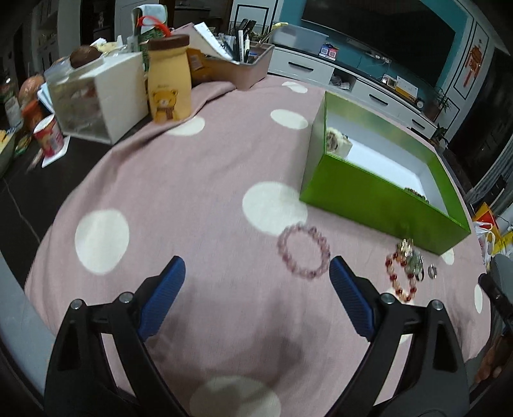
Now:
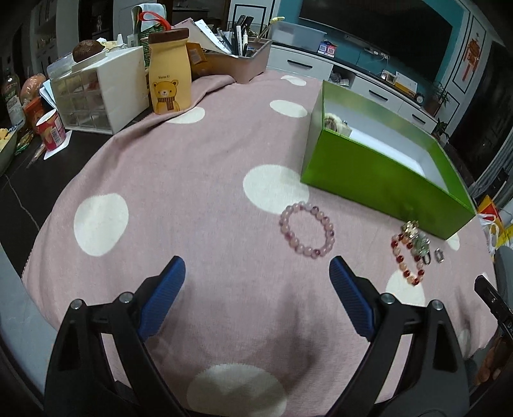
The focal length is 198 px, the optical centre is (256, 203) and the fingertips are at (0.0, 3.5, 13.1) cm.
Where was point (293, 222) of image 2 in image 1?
[291, 243]
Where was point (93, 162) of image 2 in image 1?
[92, 175]
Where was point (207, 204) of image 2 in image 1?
[207, 224]
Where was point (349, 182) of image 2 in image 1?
[348, 203]
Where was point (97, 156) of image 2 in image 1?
[96, 169]
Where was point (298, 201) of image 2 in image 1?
[296, 221]
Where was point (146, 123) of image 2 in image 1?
[145, 134]
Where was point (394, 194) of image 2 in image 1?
[391, 213]
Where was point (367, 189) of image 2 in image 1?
[365, 209]
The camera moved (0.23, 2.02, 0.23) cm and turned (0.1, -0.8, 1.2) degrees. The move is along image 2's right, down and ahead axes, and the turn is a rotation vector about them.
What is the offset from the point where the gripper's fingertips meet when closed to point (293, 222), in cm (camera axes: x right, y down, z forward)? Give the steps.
In image 1: (291, 243)
Lens distortion: small
With the camera's turn undone = (291, 243) rotated by (-0.1, 0.8, -1.2) degrees = (295, 243)
Parallax in y = 243 - 222 = 21 px
Pixels from centre = 243 - 203 = 40 px
Depth = (focal length · move down - pixels from centre · move ahead) / parallax = (198 · 2.02 - 40 · 0.23) / 21 = (399.96 - 9.2) / 21 = 390.76 / 21 = 18.6 cm
Right of the camera = (x - centre x) · depth / focal length = (293 - 256) · 18.6 / 198 = 3.5 cm
Down from the camera = (y - centre y) · depth / focal length = (222 - 203) · 18.6 / 198 = 1.8 cm
From the fingertips = (right, down, depth) - fingertips = (3.5, 1.8, 18.6) - (0.0, 3.5, 13.1) = (3.5, -1.7, 5.5) cm
If I closed now, would that point be between the fingertips? no
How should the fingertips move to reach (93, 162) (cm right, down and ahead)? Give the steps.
In image 1: (92, 175)
Lens distortion: too large to triangulate
Depth ≈ 16.0 cm
Right of the camera ≈ -18.2 cm
Down from the camera ≈ -4.6 cm
From the fingertips = (right, down, depth) - fingertips = (-18.2, -4.6, 16.0) - (0.0, 3.5, 13.1) = (-18.2, -8.1, 2.9) cm
If I closed now, would that point be between the fingertips? no
